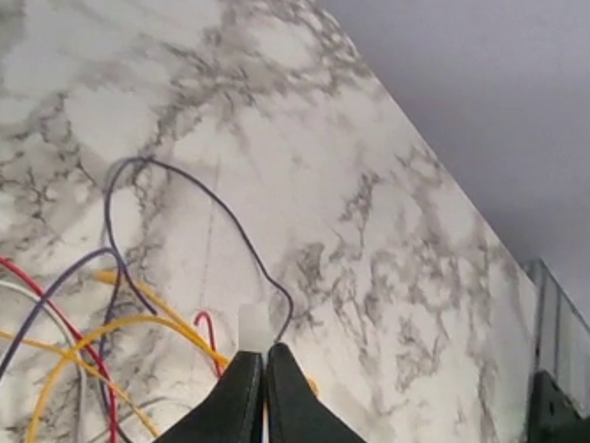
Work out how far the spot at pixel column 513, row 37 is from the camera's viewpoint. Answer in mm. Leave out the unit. 716
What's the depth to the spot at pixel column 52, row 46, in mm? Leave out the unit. 344
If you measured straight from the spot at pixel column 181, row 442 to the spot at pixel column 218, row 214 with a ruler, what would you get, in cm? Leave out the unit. 29
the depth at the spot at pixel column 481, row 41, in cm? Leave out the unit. 73
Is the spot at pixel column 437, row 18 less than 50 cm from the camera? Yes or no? no
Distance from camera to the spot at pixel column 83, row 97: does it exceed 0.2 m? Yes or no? yes
